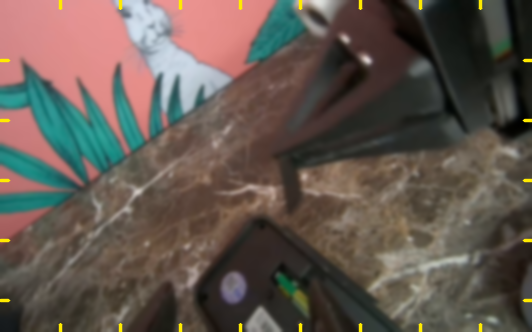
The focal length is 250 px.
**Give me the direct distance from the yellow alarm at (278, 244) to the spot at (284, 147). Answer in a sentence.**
I'd say 121 millimetres.

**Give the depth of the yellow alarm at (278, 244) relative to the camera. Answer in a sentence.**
I'd estimate 229 millimetres.

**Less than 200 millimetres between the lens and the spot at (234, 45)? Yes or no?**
No.

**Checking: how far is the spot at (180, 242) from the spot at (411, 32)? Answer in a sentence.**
It's about 289 millimetres.

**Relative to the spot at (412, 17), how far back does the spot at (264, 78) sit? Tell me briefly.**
About 337 millimetres further away.

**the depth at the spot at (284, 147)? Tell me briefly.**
About 133 millimetres from the camera.

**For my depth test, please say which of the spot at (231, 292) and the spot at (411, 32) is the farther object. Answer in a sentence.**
That's the spot at (231, 292).

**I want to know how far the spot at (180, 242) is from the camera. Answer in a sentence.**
It's about 297 millimetres away.

